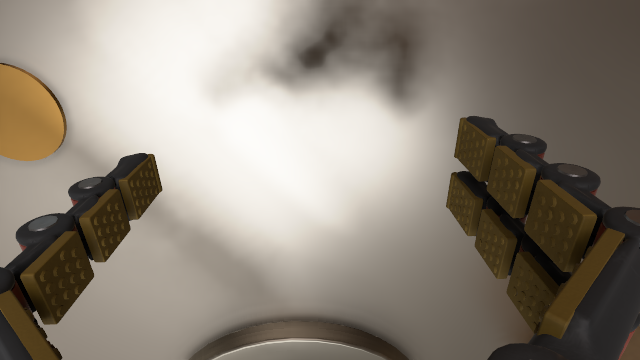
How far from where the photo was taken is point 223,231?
0.881 feet

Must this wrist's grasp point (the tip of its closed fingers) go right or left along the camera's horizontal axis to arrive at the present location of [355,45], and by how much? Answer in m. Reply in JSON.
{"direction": "right", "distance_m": 0.026}

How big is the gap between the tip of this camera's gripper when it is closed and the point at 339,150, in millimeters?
77

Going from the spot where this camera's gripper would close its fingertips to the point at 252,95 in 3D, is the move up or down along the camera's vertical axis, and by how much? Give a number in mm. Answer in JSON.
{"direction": "up", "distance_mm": 45}

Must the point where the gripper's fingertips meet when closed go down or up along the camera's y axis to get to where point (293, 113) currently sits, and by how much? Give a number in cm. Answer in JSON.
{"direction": "up", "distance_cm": 3.5}

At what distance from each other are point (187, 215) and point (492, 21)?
22.7 cm

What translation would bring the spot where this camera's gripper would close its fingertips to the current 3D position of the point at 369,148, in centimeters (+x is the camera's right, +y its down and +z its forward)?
(3.8, -1.5, 7.3)

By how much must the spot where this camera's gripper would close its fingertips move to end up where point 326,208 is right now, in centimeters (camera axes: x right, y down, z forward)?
(1.1, 2.6, 9.4)

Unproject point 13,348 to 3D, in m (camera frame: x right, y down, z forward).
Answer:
(-0.061, 0.034, 0.075)

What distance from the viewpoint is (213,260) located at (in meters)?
0.281

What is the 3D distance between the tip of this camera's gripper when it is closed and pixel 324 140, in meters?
0.073

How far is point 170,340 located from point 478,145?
0.980 feet

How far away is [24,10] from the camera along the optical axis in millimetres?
199

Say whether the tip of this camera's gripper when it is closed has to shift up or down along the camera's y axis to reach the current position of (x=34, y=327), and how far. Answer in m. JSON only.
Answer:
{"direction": "down", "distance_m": 0.037}

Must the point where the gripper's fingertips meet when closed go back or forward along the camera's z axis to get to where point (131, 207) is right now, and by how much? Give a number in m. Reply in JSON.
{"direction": "back", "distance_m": 0.023}

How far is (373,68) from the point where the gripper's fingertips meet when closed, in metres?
0.086

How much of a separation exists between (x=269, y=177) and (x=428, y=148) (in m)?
0.107

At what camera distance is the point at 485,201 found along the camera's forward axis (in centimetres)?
14.9

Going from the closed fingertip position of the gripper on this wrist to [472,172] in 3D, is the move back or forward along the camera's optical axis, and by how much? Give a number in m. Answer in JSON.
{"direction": "back", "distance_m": 0.019}

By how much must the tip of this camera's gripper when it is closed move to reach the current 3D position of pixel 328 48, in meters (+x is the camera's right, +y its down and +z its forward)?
(0.011, -0.069, 0.044)
